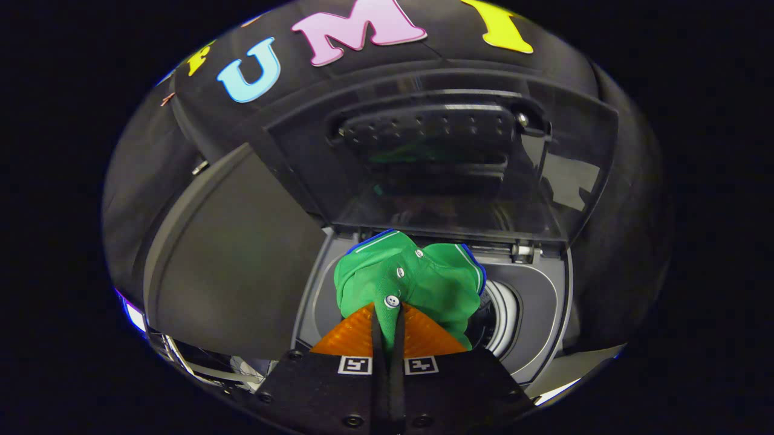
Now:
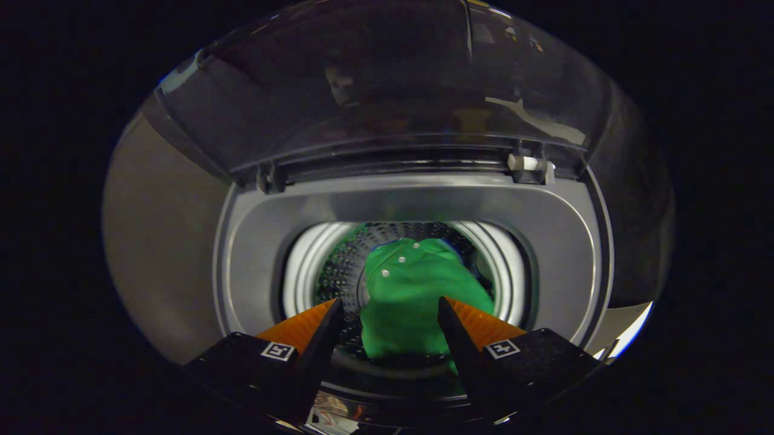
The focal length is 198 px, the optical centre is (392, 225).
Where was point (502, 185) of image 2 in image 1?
[505, 263]
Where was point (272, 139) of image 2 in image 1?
[380, 217]
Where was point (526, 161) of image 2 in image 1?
[521, 249]
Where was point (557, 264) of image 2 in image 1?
[536, 309]
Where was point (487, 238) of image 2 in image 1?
[497, 292]
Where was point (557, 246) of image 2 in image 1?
[537, 299]
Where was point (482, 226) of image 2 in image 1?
[495, 284]
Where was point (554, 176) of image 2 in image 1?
[540, 257]
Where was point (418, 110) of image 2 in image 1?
[468, 223]
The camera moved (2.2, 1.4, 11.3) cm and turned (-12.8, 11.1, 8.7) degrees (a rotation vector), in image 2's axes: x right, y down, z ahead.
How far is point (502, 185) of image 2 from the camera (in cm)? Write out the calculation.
Match in image 1: (505, 263)
Lens distortion: too large to triangulate
Depth by eye ≈ 10.4 cm
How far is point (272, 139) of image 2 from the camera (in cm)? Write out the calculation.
Match in image 1: (380, 217)
Lens distortion: too large to triangulate
Depth by eye ≈ 11.1 cm
